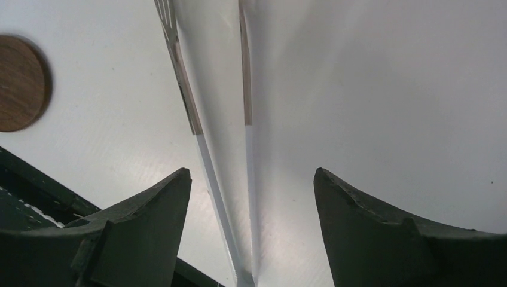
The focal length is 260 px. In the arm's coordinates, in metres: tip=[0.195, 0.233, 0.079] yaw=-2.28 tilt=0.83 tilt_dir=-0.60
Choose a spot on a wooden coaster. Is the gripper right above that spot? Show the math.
Wooden coaster: at (25, 76)
Where the gripper would land: (263, 156)
Offset right in the picture ≈ -0.225 m
Offset up in the picture ≈ 0.072 m
Picture right, in the arm's axes = (cos(yaw), sin(yaw)) = (cos(-2.28), sin(-2.28)) = (-0.651, -0.759)
Picture up, in the arm's axes = (-sin(yaw), cos(yaw)) = (0.759, -0.651)
Move = offset right × picture right + offset up × picture up = -0.225 × (-0.651, -0.759) + 0.072 × (0.759, -0.651) = (0.201, 0.124) m
Target = tip + move = (0.195, 0.233) + (0.201, 0.124) = (0.396, 0.357) m
Distance to move = √(0.201² + 0.124²) = 0.236 m
Lined up (within 0.02 m)? 0.236 ≥ 0.02, so no
